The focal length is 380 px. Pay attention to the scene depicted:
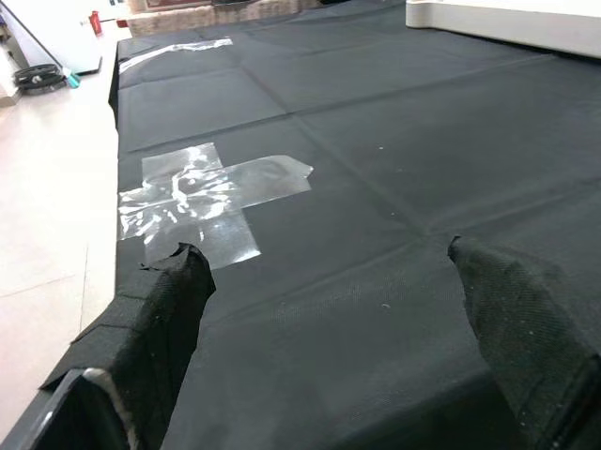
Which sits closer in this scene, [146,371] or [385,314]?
[146,371]

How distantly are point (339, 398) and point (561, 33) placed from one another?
482 mm

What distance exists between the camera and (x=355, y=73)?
0.441 m

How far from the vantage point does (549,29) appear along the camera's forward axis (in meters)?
0.439

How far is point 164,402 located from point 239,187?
0.199 m

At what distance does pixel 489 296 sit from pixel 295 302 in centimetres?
10.7

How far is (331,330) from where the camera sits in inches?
6.58

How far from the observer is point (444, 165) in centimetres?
26.6

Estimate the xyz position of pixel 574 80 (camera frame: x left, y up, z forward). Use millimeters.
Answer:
(-254, 139, 368)

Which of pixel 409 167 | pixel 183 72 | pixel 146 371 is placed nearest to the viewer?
pixel 146 371

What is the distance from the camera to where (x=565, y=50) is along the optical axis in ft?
1.403

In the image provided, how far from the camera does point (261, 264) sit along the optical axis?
7.97 inches

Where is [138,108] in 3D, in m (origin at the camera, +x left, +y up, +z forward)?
(0.177, 0.125, 0.407)

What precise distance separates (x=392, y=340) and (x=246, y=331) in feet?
0.204

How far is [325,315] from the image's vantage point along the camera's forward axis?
0.174 meters

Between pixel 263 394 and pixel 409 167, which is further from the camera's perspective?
pixel 409 167

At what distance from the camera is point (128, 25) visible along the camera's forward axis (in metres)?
1.113

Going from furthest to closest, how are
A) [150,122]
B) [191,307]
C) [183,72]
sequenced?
1. [183,72]
2. [150,122]
3. [191,307]

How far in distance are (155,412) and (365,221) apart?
0.169 metres

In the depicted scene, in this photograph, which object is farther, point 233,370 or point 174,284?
point 233,370

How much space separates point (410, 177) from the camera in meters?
0.256

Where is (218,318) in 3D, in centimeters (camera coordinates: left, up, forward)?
(4.0, -4.2, 17.7)

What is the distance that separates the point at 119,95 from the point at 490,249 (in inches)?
18.69
